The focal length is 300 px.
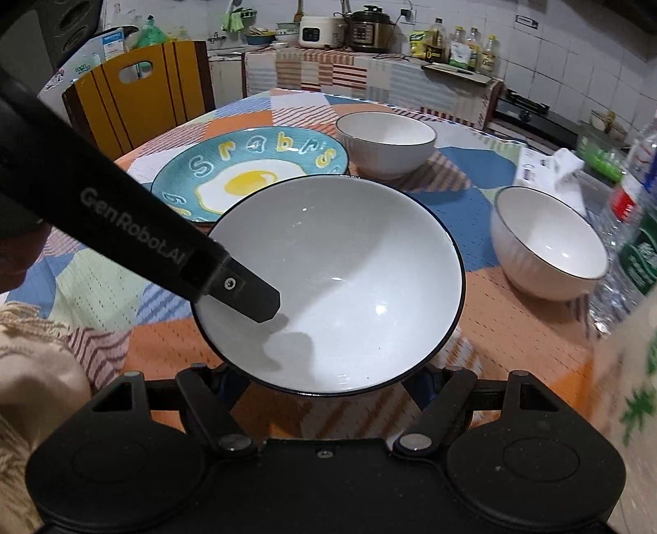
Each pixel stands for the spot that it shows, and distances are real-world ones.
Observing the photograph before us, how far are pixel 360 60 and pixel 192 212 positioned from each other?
1.286 meters

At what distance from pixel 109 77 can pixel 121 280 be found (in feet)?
2.058

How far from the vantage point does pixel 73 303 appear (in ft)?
0.702

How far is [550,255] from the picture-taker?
0.741 ft

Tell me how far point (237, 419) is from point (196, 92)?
2.690 feet

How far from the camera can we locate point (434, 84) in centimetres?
99.7

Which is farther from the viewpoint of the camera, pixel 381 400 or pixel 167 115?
pixel 167 115

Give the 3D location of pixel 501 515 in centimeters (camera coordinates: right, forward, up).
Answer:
(2.9, 3.3, -3.8)

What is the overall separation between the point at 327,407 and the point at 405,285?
0.273 ft

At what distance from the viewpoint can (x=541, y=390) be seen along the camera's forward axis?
0.070 metres

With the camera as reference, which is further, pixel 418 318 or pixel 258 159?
pixel 258 159

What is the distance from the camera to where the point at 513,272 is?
20.3cm

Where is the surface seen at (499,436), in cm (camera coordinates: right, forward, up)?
(3.9, 5.3, -3.3)

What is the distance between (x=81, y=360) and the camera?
174mm

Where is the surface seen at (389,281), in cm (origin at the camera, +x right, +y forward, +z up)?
(3.3, 15.3, 0.2)

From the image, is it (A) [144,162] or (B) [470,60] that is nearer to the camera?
(A) [144,162]

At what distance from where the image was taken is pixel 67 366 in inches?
5.65

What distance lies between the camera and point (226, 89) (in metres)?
1.578

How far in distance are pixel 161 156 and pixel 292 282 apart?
40.6 centimetres

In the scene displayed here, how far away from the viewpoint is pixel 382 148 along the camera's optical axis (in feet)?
0.914

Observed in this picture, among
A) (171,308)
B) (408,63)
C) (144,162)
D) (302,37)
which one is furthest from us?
(302,37)

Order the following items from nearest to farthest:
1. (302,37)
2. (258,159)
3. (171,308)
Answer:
(171,308) < (258,159) < (302,37)

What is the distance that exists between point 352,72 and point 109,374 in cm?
145.4
